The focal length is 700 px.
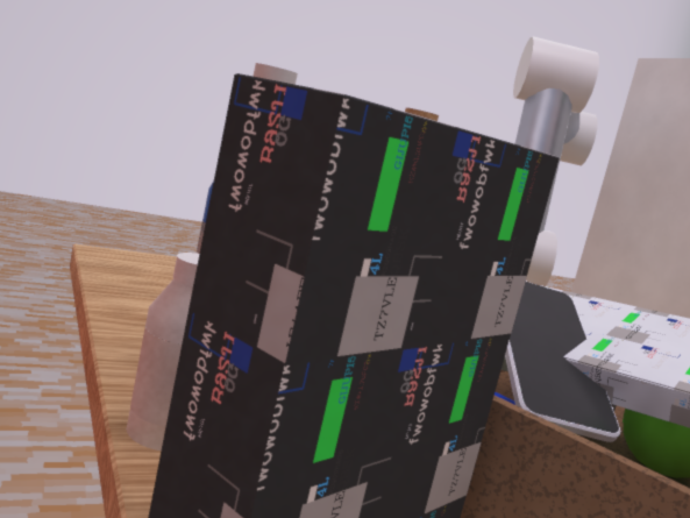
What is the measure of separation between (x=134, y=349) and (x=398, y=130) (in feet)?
1.222

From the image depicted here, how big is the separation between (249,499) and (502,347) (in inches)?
6.11

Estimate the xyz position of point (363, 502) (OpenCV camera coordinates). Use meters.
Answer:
(0.008, 0.103, 0.295)

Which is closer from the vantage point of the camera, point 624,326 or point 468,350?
point 468,350

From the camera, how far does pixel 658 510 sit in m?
0.326

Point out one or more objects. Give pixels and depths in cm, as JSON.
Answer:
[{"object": "book", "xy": [662, 362], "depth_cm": 48.0}, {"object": "phone", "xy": [549, 368], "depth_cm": 47.6}]

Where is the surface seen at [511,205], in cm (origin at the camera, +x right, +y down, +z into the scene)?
(7.6, -2.4, 31.2)

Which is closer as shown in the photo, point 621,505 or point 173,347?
point 621,505

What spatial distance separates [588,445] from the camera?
1.149 feet

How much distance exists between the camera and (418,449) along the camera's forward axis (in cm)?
31.5

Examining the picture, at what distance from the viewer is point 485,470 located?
0.389 m

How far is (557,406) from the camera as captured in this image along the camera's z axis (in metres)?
0.446

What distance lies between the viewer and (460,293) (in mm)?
303

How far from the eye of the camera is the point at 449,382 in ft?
1.044

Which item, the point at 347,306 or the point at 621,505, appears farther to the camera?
the point at 621,505

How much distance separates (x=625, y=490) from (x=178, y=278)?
0.859 ft

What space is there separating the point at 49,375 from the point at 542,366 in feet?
6.048

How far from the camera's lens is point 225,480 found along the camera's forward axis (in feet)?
0.839
